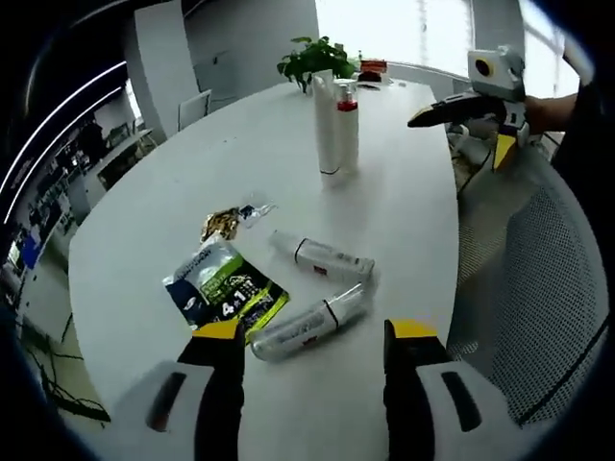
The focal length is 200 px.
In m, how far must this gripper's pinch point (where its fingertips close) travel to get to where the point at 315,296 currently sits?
0.096

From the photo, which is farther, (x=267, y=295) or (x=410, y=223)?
(x=410, y=223)

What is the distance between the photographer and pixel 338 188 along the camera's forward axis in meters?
0.332

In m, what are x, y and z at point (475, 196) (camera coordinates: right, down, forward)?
(0.276, -0.057, 0.259)

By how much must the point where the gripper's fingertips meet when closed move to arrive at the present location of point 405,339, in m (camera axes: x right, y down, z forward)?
(0.048, 0.003, -0.044)

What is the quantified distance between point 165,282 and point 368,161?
0.420 meters

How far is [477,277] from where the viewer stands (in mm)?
193

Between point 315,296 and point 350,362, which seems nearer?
point 350,362

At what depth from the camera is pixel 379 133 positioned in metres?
0.477

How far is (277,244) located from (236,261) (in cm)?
6.5

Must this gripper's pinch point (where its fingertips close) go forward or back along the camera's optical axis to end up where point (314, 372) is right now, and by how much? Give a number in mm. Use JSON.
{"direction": "forward", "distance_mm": 38}

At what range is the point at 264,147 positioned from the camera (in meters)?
0.474

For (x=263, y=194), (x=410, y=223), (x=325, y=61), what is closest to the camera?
(x=410, y=223)

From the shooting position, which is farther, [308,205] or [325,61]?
[325,61]

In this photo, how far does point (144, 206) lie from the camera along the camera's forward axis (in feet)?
1.289

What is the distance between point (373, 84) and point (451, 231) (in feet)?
4.246

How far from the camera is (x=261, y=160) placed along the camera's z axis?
0.428m

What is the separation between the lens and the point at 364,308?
20.1cm

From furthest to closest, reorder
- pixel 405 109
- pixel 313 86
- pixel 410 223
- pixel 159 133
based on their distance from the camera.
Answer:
pixel 159 133, pixel 405 109, pixel 410 223, pixel 313 86

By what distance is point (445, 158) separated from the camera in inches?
14.83

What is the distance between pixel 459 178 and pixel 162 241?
69.13 inches

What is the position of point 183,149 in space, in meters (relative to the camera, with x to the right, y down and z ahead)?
(-0.479, -0.299, 0.599)

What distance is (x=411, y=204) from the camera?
0.293m

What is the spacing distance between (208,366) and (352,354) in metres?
0.153

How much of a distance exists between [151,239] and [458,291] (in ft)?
1.698

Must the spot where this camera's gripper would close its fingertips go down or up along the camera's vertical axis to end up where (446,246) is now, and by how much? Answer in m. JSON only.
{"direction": "up", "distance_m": 0.028}

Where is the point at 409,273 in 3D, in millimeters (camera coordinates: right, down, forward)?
(117, 52, 220)
